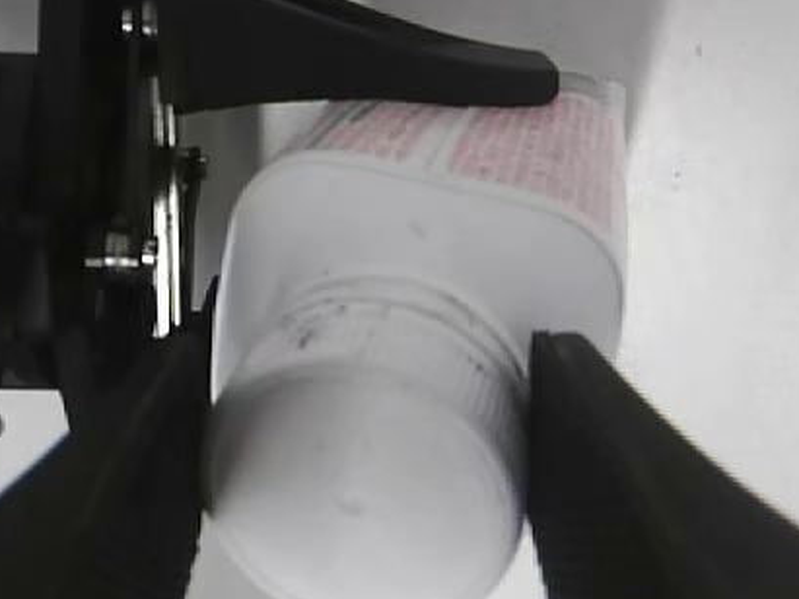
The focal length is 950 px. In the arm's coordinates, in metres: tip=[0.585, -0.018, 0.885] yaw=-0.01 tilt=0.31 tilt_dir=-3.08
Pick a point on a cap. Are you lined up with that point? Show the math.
Cap: at (358, 502)
Going straight down, the gripper lands at: (370, 407)
Gap right in the image ≈ 0.003 m
Gap up in the image ≈ 0.000 m
Image right, in the arm's axes = (cos(yaw), sin(yaw)) = (cos(-0.01), sin(-0.01)) = (1.000, -0.010)
Image up, in the arm's axes = (-sin(yaw), cos(yaw)) = (0.010, 1.000)
Move = gap right × image right + gap up × image up = 0.003 × (1.000, -0.010) + 0.000 × (0.010, 1.000) = (0.003, 0.000) m
New position = tip + move = (0.585, -0.018) + (0.003, 0.000) = (0.588, -0.018) m
Distance to move = √(0.003² + 0.000²) = 0.003 m
Lined up (within 0.02 m)? 0.003 < 0.02, so yes
